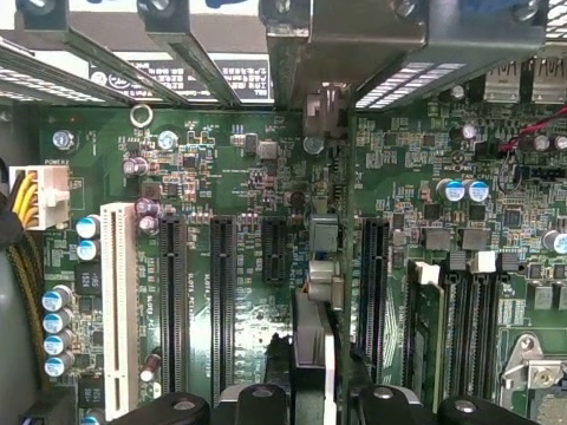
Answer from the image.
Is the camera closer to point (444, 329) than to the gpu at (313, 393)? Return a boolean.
False

